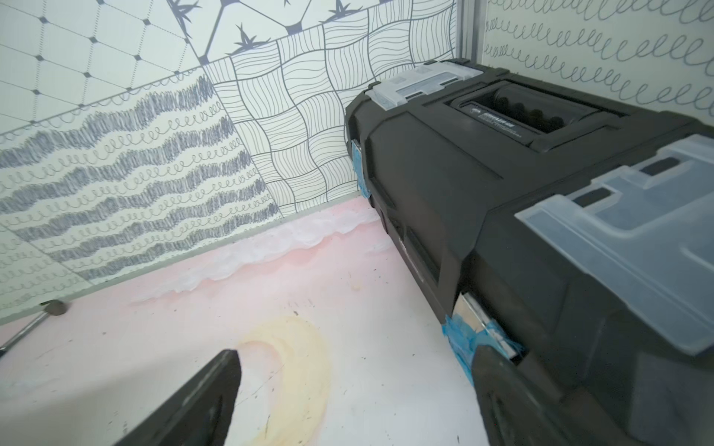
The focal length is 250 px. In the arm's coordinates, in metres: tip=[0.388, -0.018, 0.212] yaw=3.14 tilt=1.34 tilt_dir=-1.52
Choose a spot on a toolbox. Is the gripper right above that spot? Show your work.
Toolbox: pixel (502, 216)
Where the gripper would land: below the picture
Offset right in the picture ≈ 0.086 m
Offset up in the picture ≈ 0.074 m
Picture right, in the arm's axes = (cos(yaw), sin(yaw)) = (cos(3.14), sin(3.14)) = (-1.000, 0.002)
Picture up, in the arm's axes = (-sin(yaw), cos(yaw)) = (-0.002, -1.000)
Move = offset right × picture right + offset up × picture up = 0.086 × (-1.000, 0.002) + 0.074 × (-0.002, -1.000) = (-0.086, -0.074) m
Target = tip + move = (0.388, -0.018) + (-0.086, -0.074) = (0.302, -0.092) m
Length of the move = √((-0.086)² + (-0.074)²) = 0.113 m
Lined up (within 0.02 m)? 0.113 ≥ 0.02, so no
